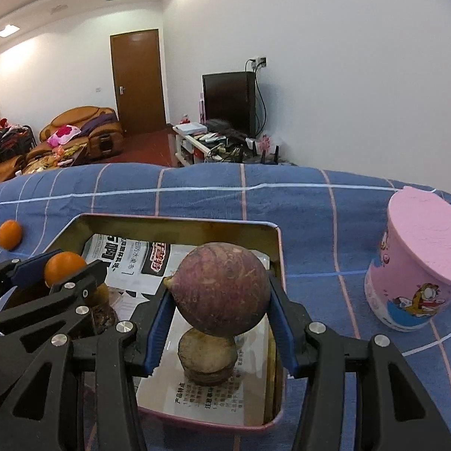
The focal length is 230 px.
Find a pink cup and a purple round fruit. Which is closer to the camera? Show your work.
Pink cup: at (404, 293), depth ≈ 11.4 cm
Purple round fruit: at (220, 290), depth ≈ 9.0 cm
Depths: 9.0 < 11.4
Answer: purple round fruit
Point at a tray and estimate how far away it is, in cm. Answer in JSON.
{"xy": [262, 237], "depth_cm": 19.1}
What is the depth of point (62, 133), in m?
2.627
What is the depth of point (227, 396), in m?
0.112
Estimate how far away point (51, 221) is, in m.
0.250
